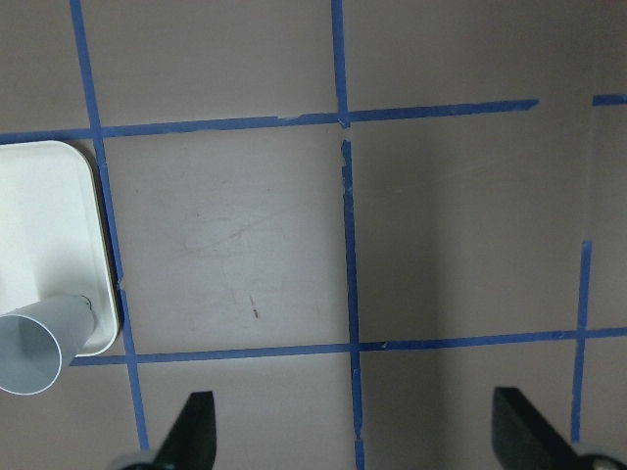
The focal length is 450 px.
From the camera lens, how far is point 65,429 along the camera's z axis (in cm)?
50.6

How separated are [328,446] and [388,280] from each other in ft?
0.67

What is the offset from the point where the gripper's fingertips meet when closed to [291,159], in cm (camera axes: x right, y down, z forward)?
(-3.6, -13.3, 28.2)

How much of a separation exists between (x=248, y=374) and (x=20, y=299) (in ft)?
0.82

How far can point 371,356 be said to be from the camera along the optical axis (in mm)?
488

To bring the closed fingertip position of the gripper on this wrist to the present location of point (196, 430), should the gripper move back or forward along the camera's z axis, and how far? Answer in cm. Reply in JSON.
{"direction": "back", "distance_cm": 3.6}

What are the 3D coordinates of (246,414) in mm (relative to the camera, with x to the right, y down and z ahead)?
(-77, 197, 503)

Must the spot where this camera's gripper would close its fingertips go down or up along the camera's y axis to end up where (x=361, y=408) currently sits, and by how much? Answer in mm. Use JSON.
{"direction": "down", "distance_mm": 132}

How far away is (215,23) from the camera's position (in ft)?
1.36

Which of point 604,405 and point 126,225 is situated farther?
point 604,405

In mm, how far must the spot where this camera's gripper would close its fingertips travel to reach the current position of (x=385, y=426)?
384

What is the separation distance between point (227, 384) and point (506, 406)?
0.41 meters

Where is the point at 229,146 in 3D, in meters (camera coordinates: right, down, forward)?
(-0.084, -0.088, 0.440)

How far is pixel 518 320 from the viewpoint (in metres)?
0.48

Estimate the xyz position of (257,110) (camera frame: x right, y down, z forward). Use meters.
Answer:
(-0.056, -0.121, 0.433)

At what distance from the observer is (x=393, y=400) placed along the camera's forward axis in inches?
19.65

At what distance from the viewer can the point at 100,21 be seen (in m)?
0.42

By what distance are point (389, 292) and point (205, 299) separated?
192mm

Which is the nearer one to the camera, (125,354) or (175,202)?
(175,202)

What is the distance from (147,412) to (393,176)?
14.53 inches

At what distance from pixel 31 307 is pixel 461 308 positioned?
0.42 metres

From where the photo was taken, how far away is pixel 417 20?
1.363 ft

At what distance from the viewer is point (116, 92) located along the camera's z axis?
16.90 inches

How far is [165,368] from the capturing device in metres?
0.49

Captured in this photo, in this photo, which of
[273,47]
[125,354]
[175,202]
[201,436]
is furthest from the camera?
[125,354]

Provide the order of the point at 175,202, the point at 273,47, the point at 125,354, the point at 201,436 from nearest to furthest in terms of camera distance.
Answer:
the point at 201,436
the point at 273,47
the point at 175,202
the point at 125,354
